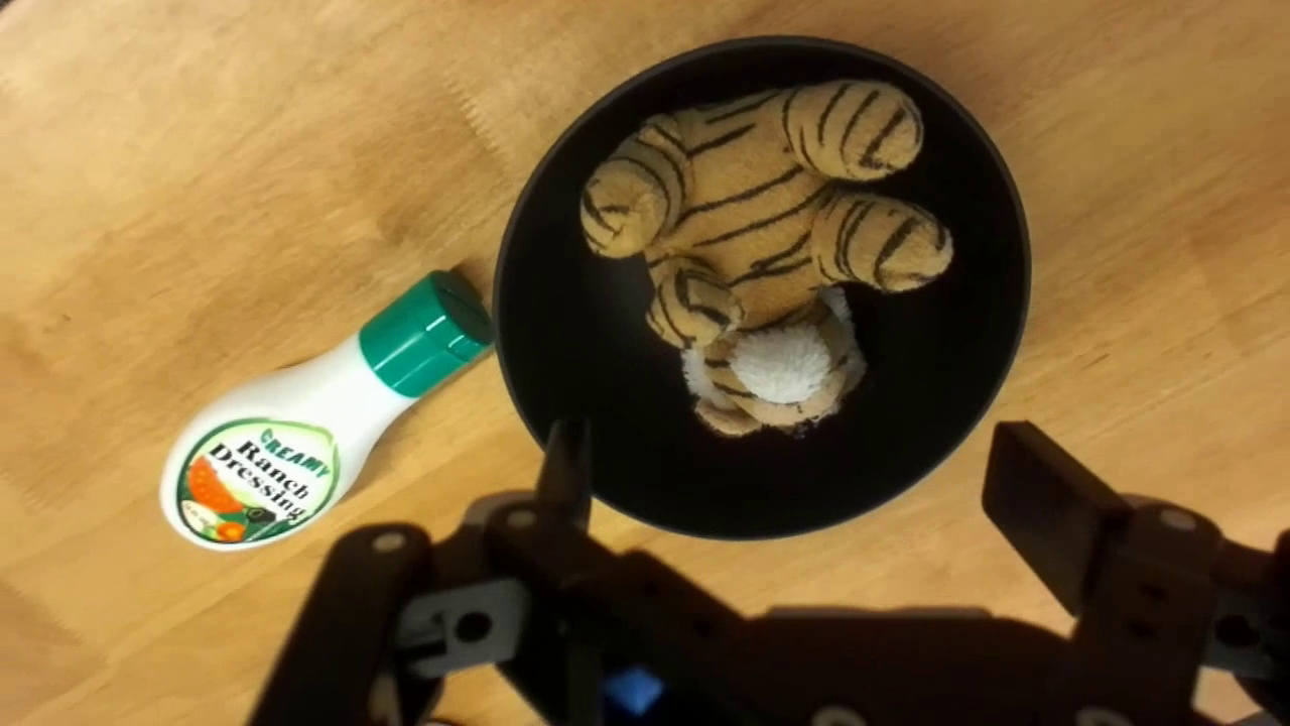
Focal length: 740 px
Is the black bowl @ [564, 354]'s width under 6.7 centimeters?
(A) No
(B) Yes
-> (A) No
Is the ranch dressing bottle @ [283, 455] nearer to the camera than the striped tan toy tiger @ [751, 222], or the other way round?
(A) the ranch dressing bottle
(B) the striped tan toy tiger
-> (B) the striped tan toy tiger
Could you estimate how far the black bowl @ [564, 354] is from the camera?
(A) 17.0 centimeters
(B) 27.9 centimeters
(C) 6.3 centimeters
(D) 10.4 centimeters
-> (B) 27.9 centimeters
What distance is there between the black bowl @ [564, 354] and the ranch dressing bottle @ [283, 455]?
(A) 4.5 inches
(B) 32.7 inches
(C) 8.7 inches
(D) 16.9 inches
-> (A) 4.5 inches
